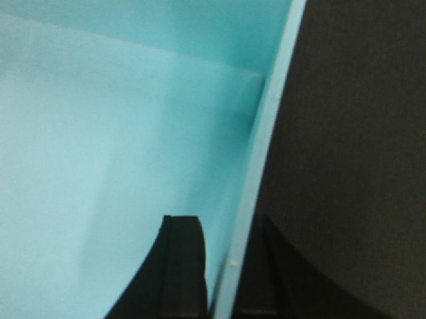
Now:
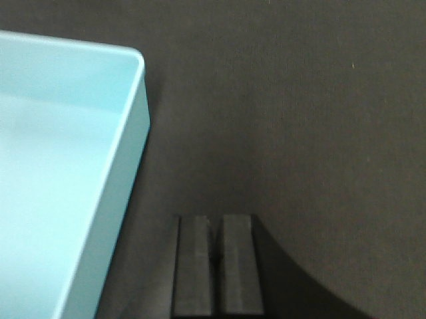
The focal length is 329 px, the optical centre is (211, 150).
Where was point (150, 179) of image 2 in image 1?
[277, 208]
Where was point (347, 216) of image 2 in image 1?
out of view
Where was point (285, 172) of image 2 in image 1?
out of view
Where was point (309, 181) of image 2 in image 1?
out of view
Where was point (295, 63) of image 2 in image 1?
out of view
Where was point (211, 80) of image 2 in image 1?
[372, 60]
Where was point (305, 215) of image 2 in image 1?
out of view
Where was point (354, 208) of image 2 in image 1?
out of view
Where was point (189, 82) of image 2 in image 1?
[338, 62]
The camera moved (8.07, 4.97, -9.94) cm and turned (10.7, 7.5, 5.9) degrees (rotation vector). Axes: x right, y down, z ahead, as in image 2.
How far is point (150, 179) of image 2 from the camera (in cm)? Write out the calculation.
Same point in image 1: (277, 208)
Lens distortion: small
With the camera's turn undone = (277, 208) rotated by (-10.7, -7.5, -5.9) degrees = (244, 267)
Shift in x = 244 - 150 = 94 px
Pixels from centre = 244 - 211 = 33 px
Depth = (focal length × move right - pixels from centre × move ahead) / shift = (329 × 8.07 - 33 × (-9.94)) / 94 = (2655.03 - (-328.02)) / 94 = 2983.05 / 94 = 31.7 cm
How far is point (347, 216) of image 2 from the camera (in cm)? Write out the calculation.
Same point in image 1: out of view, so can't triangulate
Depth by eye ≈ 30.5 cm
